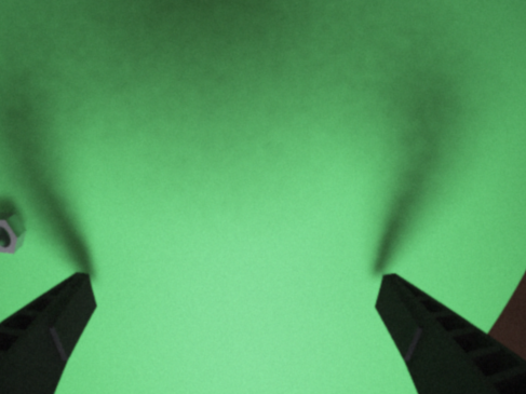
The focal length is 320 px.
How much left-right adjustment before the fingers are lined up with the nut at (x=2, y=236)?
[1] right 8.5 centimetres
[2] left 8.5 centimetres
2
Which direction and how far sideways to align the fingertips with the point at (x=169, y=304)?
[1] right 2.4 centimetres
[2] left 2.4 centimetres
2
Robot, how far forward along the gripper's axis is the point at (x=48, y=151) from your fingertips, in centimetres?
0.7 centimetres
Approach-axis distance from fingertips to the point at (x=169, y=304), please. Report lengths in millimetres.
7 millimetres
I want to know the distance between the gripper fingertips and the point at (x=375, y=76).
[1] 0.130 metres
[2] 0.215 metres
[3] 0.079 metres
3
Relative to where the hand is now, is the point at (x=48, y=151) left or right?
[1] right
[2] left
2
